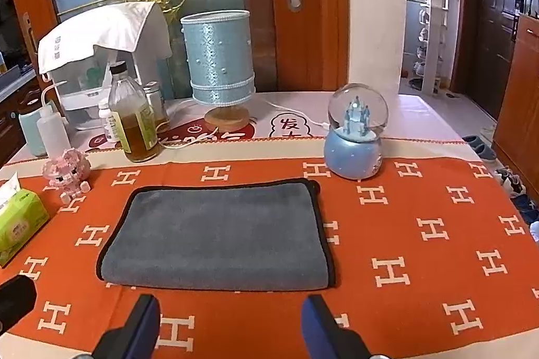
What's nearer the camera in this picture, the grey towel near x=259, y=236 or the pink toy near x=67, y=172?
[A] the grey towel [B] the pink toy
[A]
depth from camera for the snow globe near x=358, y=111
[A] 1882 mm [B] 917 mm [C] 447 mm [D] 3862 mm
[C]
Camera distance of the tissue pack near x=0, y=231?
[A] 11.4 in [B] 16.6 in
[B]
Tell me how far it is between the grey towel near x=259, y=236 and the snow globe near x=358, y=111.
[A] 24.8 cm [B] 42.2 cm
[A]
